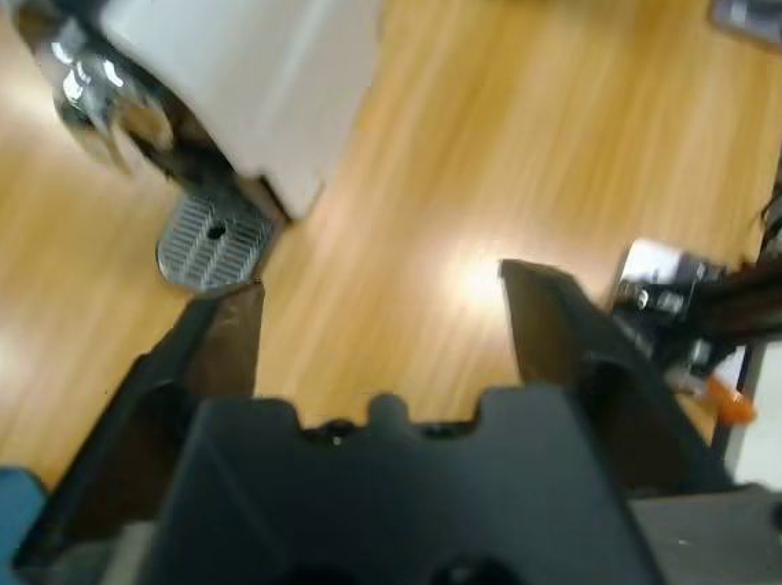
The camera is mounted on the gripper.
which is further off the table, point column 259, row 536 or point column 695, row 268 point column 259, row 536
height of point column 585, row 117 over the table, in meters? 0.00 metres
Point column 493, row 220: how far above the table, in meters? 0.00 metres
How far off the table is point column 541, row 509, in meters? 0.30 metres
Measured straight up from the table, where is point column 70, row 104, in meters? 0.19 metres
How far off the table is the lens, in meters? 0.34 metres
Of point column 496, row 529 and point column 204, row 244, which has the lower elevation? point column 204, row 244
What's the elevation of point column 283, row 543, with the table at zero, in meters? 0.30 metres
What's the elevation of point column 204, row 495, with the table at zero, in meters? 0.29 metres
